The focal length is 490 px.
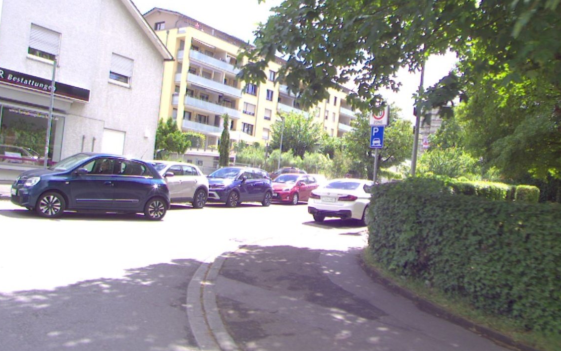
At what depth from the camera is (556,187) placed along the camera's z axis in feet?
84.1

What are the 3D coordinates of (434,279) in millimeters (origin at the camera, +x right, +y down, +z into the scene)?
(2086, 1354, 6562)

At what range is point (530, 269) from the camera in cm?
482

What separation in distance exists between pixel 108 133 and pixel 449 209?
18.6m

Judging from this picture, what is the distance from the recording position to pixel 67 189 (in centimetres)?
1110

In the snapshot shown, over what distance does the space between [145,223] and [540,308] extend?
361 inches

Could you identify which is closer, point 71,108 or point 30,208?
point 30,208

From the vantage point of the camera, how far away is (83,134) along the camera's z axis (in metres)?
20.6

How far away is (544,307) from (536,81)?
2093 mm

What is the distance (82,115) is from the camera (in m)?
20.4

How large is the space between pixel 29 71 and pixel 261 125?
5288 centimetres

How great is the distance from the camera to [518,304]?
16.6 ft

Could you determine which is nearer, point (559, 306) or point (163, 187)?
point (559, 306)

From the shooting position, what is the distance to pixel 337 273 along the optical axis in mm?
7358

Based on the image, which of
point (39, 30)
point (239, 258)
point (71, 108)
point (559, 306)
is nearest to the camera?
point (559, 306)

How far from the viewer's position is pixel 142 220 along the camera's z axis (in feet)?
40.7

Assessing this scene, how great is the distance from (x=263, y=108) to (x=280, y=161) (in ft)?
82.3

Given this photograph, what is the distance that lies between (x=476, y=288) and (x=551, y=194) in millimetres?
23818

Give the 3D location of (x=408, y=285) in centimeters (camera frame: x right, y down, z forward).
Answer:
(172, 143, 653)

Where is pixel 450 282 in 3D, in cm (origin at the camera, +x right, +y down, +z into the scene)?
(208, 126, 592)

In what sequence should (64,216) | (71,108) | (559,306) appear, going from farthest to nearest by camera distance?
(71,108)
(64,216)
(559,306)

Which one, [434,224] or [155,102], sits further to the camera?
[155,102]

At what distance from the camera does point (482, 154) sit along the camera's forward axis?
1647cm
